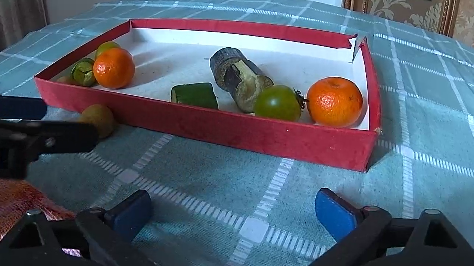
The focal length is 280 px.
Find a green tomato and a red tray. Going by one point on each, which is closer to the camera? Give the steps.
Green tomato: pixel (276, 101), depth ≈ 19.6 cm
Red tray: pixel (172, 51), depth ≈ 33.8 cm
Depths: 19.6 < 33.8
Closer to the camera: green tomato
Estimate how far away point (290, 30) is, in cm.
31.6
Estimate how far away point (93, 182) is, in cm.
17.0
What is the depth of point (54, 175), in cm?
17.3
